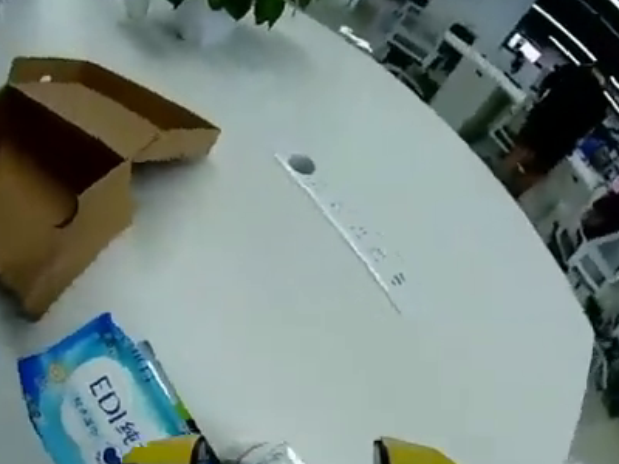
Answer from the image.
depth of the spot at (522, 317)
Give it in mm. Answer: 502 millimeters
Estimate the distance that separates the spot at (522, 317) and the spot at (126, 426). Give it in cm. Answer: 62.3 centimeters
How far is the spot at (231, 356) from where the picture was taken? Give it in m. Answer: 0.283 meters
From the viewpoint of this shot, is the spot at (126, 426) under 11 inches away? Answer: Yes
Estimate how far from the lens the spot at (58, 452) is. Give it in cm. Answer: 15.1 centimeters
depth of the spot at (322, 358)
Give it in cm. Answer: 31.7 centimeters
